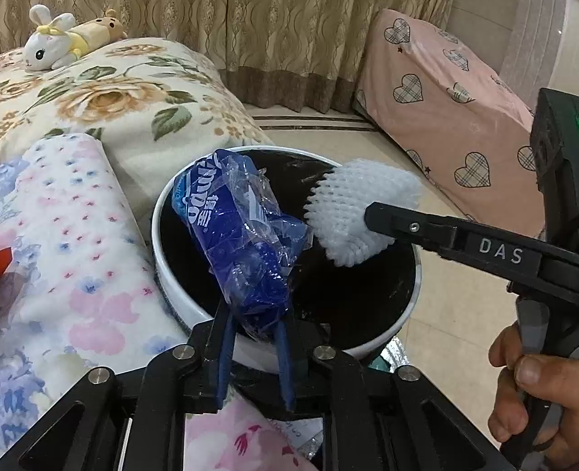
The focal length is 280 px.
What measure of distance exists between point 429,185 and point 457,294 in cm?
71.3

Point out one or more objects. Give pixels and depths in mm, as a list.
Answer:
- crumpled blue plastic wrapper (237,239): 111 mm
- pastel flowered sheet (83,248): 175 mm
- floral blanket (92,112): 304 mm
- tiled floor (461,294): 910 mm
- pink heart-print cover (437,112): 1237 mm

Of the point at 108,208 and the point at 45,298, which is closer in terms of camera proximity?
the point at 45,298

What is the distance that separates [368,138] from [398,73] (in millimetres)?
461

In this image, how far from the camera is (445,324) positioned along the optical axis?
0.807 m

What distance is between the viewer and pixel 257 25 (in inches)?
47.61

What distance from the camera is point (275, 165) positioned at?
264 mm

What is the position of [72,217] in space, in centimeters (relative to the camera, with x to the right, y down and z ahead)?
(-18.8, -1.5, 19.1)

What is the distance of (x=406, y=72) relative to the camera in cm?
131.8

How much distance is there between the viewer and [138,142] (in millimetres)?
335

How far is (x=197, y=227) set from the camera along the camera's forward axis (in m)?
0.117

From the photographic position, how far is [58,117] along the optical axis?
282 millimetres

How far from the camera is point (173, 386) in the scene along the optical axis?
0.062 meters

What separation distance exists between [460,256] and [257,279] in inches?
3.29

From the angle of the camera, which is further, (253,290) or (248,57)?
(248,57)

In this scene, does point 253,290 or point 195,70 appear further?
point 195,70

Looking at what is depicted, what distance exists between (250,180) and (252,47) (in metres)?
1.551

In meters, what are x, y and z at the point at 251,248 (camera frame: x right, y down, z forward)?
(-0.015, 0.005, 0.108)
